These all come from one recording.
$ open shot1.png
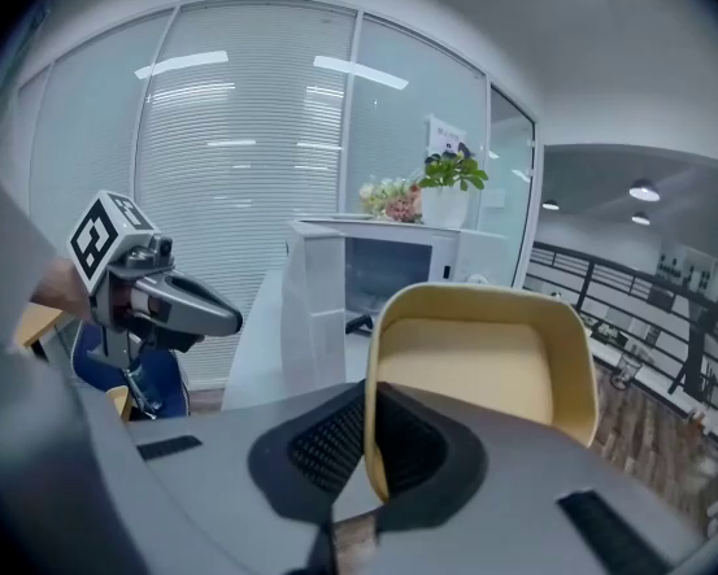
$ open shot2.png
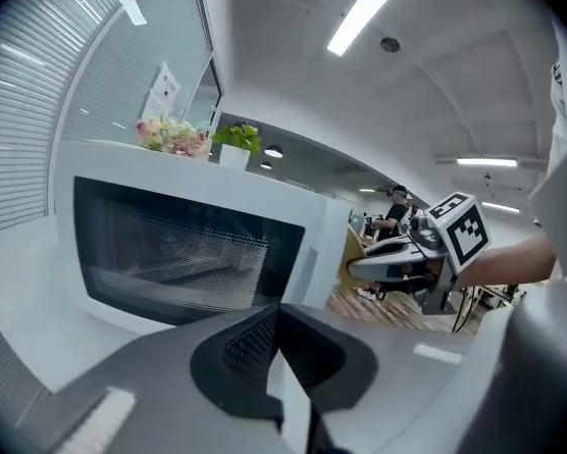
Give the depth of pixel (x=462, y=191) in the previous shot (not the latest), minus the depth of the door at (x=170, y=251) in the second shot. 0.157 m
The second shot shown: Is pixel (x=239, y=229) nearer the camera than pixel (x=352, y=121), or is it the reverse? Pixel (x=239, y=229)
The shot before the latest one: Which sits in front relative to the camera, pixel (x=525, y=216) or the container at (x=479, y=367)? The container at (x=479, y=367)
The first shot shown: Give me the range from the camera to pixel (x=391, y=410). 0.087 m
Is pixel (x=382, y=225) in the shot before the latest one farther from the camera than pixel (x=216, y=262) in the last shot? Yes
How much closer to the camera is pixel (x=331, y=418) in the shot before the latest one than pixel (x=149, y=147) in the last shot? 0.167 m
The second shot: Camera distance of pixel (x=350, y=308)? 1.631 m
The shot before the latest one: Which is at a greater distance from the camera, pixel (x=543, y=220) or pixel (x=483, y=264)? Pixel (x=543, y=220)
